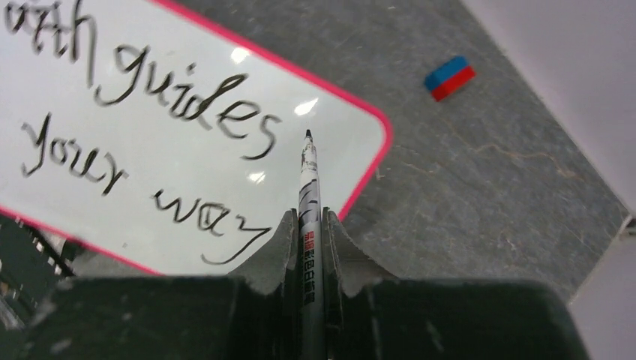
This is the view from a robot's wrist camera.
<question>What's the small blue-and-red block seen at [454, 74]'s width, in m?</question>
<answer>0.042 metres</answer>
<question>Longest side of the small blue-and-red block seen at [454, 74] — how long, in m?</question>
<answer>0.070 metres</answer>
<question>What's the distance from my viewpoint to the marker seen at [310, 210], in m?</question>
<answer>0.135 metres</answer>
